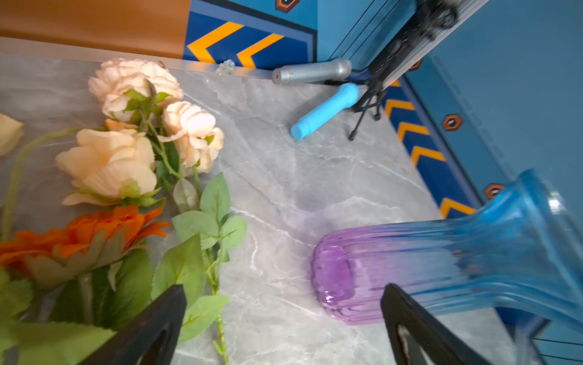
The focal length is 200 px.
Prompt: How long is a straight line from the fingertips to the orange flower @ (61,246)?
Response: 126 mm

Prompt: How long is a straight line from the fingertips to the large green leaf @ (215,199)?
Response: 145 mm

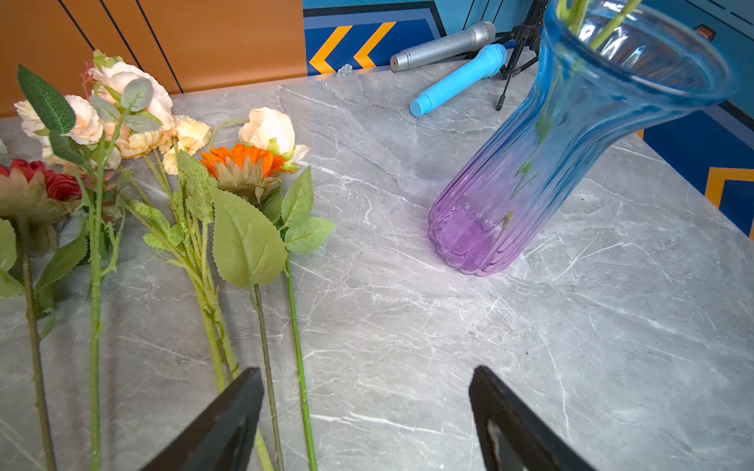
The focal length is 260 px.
Prompt: How long is a straight line from the fingertips to the large green leaf @ (299,197)?
Response: 213 mm

Prompt: How long is a straight line from the fingertips to the vase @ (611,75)?
Response: 172 mm

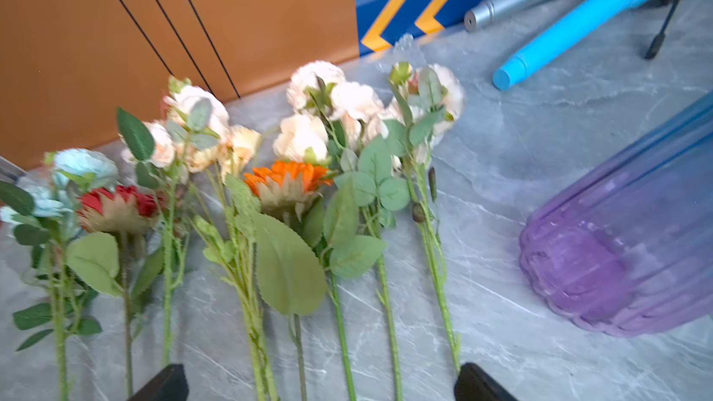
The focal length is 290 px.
Prompt: How long is a straight line from the fingertips to the large green leaf @ (134,131)?
Response: 315 mm

